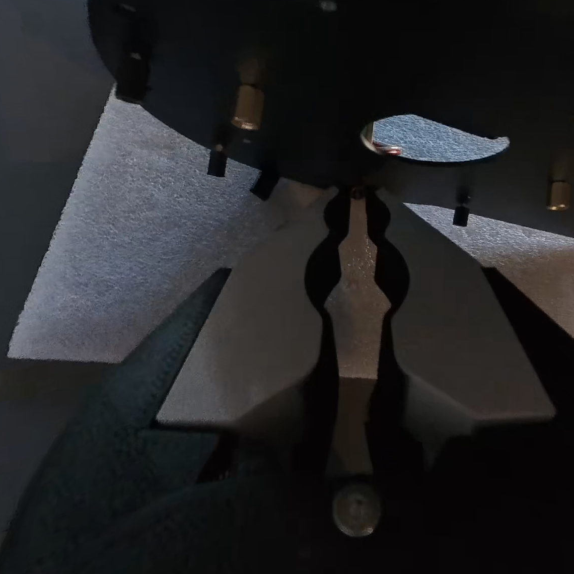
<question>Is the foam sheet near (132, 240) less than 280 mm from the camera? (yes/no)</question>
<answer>yes</answer>
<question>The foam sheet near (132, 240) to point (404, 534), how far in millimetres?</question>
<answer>about 129 mm</answer>
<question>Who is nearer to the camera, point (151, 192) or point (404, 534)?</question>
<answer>point (404, 534)</answer>
